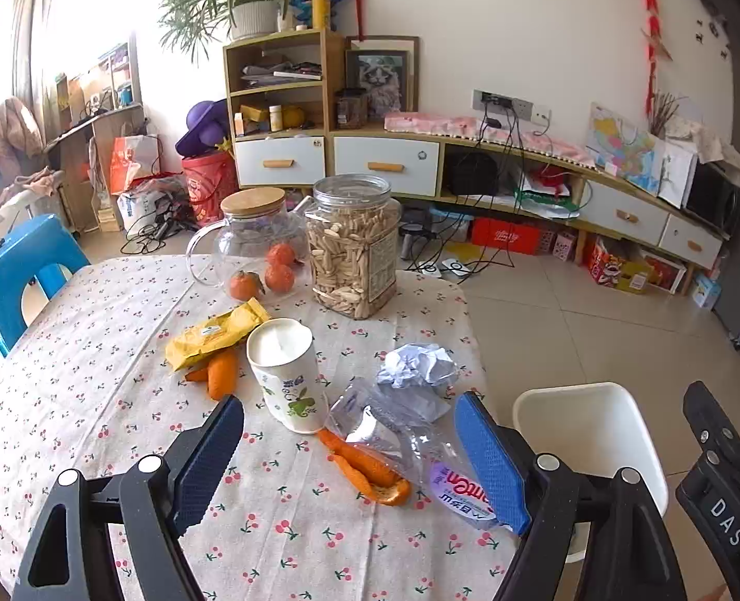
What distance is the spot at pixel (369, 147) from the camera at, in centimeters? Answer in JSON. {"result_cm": 101.0}
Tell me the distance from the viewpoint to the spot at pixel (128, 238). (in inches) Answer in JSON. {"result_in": 51.7}
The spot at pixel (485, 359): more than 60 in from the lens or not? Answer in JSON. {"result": false}
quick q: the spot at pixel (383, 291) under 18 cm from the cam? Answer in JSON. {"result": false}
